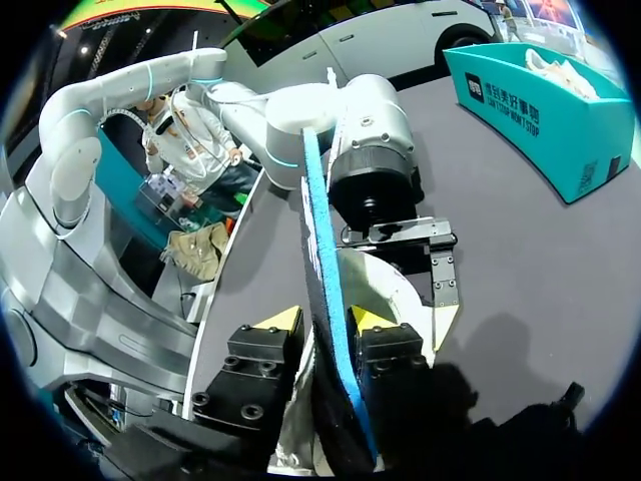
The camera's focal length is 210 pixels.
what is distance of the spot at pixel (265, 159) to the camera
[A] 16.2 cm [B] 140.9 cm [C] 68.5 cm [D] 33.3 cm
D
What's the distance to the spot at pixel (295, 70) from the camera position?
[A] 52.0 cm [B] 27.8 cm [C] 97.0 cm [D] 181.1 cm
D
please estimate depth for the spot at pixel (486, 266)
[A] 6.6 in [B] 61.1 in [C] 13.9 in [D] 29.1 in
A
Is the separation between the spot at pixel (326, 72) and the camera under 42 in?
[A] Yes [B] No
B
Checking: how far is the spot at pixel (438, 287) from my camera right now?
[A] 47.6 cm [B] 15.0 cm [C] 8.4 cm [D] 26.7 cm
B
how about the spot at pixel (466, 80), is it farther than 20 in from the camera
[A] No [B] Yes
A
